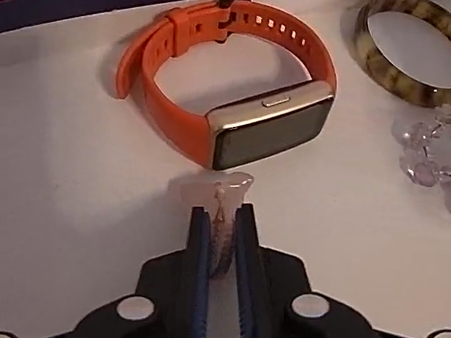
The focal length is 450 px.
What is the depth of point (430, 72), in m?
0.18
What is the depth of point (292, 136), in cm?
14.5
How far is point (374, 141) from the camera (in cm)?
15.8
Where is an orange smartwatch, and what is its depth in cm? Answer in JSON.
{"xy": [270, 123], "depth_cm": 13.3}
